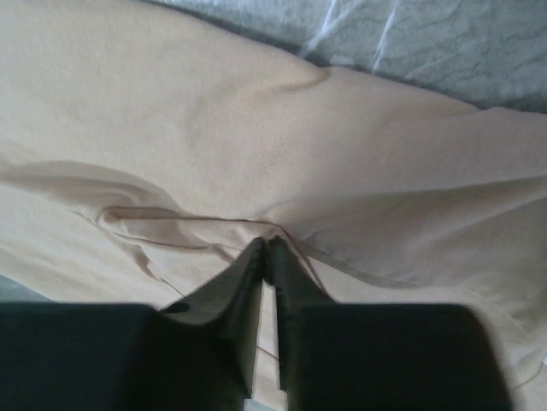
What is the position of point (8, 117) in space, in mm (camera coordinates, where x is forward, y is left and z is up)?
(177, 145, 46)

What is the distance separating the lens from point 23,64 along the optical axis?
157 mm

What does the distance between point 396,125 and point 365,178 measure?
0.075 feet

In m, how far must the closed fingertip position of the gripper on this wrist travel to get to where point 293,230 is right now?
0.018

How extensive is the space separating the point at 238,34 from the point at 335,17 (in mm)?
37

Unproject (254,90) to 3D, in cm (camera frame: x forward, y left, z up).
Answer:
(13.2, 1.0, 4.5)

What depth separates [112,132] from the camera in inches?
6.45

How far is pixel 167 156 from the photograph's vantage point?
0.526ft

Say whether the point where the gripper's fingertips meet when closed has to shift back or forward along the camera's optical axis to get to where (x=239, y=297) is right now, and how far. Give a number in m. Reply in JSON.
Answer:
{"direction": "back", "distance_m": 0.063}

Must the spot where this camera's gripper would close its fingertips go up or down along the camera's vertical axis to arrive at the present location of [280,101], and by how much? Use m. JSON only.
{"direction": "up", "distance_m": 0.058}

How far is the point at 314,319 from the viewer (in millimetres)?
33

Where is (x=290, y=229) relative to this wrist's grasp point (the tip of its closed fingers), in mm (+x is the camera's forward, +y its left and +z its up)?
(12, -10, 6)

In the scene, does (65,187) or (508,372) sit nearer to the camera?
(508,372)

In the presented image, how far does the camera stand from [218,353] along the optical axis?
60mm

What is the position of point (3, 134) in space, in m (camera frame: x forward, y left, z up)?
(0.185, 0.154, 0.038)

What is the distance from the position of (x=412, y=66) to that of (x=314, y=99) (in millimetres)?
36

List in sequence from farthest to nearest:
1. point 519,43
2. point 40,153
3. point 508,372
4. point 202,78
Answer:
point 40,153, point 202,78, point 519,43, point 508,372

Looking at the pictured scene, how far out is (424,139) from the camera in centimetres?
12.0

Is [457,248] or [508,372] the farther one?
[457,248]

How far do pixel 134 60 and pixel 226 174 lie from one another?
62mm

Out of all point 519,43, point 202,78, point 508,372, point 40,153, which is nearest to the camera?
point 508,372

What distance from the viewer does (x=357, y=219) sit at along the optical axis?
150 millimetres

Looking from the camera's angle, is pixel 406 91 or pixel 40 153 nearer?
pixel 406 91

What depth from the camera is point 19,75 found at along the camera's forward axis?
6.35 inches

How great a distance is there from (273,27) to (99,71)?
8.4cm

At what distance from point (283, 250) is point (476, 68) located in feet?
0.300

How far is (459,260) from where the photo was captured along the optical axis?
0.139 metres
